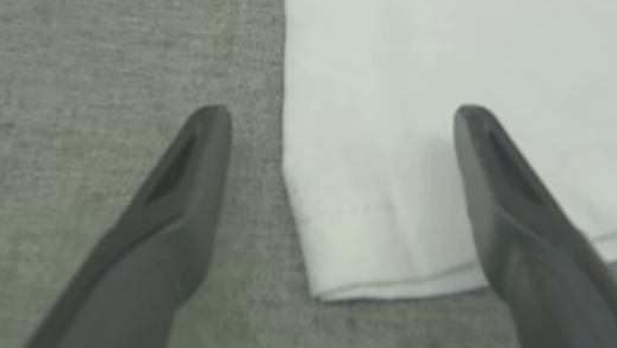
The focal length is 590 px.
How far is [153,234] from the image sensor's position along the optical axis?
0.262 ft

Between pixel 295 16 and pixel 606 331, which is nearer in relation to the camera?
pixel 606 331

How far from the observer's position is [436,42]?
0.122 metres

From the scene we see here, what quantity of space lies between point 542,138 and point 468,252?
0.028 metres

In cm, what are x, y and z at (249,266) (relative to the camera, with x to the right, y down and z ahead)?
(-1.0, 1.6, 10.7)

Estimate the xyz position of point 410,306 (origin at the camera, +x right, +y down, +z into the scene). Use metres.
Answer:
(0.017, 0.022, 0.102)

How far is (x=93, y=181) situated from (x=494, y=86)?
0.264ft

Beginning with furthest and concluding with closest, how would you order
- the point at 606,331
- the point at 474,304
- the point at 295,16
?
the point at 295,16, the point at 474,304, the point at 606,331

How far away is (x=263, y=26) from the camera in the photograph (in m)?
0.128

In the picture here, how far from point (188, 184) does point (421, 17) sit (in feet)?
0.217

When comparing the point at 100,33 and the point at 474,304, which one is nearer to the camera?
the point at 474,304

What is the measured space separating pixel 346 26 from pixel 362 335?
0.206 feet

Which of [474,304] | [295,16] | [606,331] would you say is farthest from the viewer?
[295,16]

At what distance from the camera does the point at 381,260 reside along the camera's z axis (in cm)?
10.4

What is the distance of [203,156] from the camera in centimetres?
9.3

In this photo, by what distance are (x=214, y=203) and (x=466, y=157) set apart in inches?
1.61

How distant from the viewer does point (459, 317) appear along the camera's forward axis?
10.1 cm

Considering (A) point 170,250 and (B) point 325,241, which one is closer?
(A) point 170,250

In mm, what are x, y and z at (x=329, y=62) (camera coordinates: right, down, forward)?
(4, -23, 121)

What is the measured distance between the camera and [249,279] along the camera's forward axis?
0.106m

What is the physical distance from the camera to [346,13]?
0.126 m

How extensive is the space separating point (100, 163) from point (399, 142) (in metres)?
0.057

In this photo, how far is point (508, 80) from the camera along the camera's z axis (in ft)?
0.384
